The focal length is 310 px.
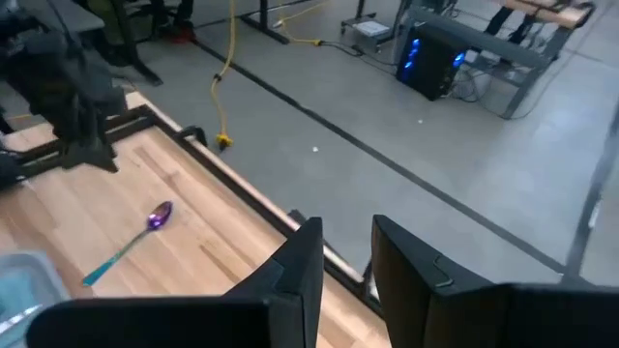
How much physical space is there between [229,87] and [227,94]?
0.110 meters

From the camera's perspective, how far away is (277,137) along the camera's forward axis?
220.3 centimetres

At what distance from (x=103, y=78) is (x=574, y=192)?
2.700 metres

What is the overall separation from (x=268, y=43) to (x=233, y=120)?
52.80 inches

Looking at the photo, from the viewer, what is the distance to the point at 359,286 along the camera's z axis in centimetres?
59.3

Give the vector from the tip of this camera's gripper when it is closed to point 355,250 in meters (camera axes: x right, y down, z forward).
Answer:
(0.200, 0.378, 1.537)

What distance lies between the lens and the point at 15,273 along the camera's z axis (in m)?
0.546

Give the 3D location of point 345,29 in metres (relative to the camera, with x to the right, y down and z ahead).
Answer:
(0.347, -1.671, 3.576)

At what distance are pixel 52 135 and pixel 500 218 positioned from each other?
2146 millimetres

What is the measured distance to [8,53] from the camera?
375mm

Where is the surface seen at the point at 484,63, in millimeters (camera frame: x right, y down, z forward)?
(1485, -988, 2741)

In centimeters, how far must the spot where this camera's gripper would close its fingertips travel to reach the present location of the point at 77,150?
47.8

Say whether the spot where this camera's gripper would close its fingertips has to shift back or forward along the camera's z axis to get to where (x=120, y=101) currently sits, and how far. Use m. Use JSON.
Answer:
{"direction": "forward", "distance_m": 0.374}

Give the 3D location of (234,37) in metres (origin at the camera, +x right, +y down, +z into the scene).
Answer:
(-0.837, -1.431, 3.230)

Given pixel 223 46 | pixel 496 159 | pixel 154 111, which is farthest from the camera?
pixel 223 46

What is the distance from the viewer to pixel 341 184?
1.968 meters

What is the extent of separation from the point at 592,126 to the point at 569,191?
3.520 ft

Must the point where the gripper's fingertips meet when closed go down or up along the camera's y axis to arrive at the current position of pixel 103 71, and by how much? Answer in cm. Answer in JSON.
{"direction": "up", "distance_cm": 16.4}

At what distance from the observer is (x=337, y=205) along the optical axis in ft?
6.058

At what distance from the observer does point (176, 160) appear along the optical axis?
79.0 centimetres

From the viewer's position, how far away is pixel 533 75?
247.1cm

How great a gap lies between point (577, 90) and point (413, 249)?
13.687 feet

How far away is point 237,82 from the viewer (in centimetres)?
263.5

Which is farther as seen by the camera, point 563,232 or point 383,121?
point 383,121

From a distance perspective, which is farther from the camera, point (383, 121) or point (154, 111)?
point (383, 121)

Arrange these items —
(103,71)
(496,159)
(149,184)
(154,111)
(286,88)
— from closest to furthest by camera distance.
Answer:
1. (103,71)
2. (149,184)
3. (154,111)
4. (496,159)
5. (286,88)

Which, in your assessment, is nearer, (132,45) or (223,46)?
(132,45)
